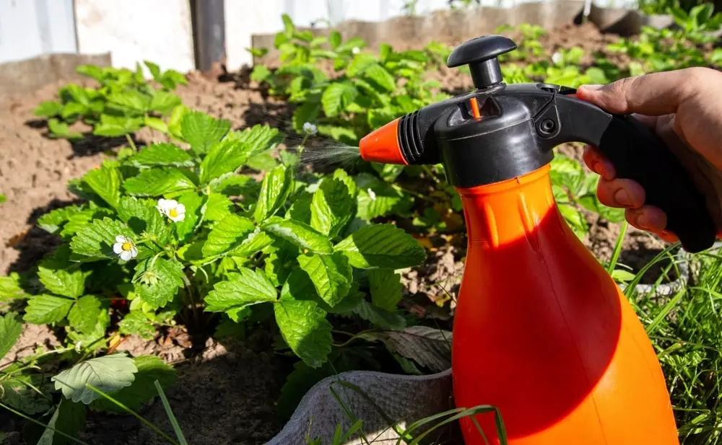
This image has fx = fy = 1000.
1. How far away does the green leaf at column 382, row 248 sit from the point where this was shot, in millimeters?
~737 mm
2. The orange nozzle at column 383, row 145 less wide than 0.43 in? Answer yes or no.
no
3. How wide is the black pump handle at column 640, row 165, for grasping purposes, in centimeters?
~3.1 cm
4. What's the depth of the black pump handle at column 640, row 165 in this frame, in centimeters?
~63.2 cm
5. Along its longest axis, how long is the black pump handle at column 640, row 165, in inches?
~5.3 in
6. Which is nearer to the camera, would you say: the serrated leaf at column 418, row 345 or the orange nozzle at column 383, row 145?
the orange nozzle
